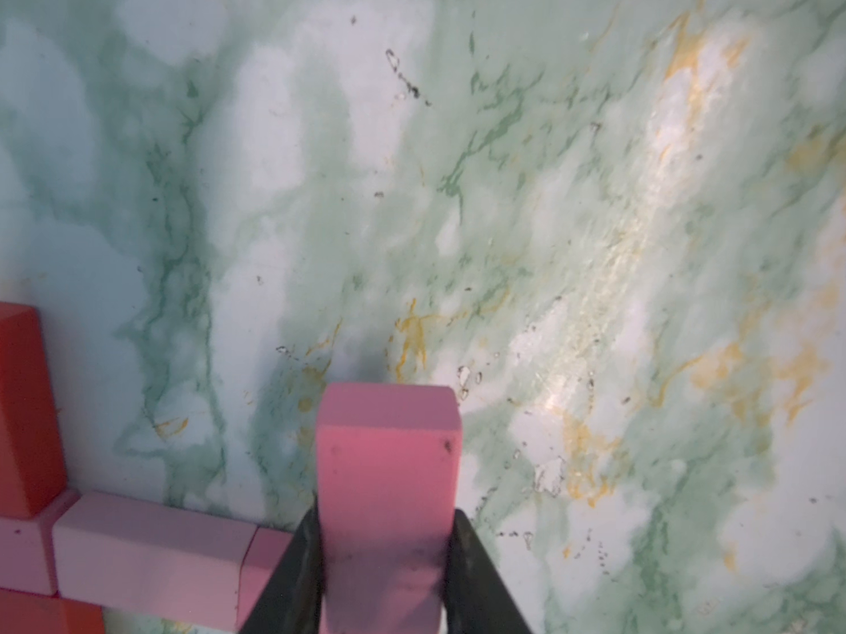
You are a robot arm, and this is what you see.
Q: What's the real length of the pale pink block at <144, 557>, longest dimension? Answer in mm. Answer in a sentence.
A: In the real world, the longest dimension of the pale pink block at <144, 557> is about 60 mm.
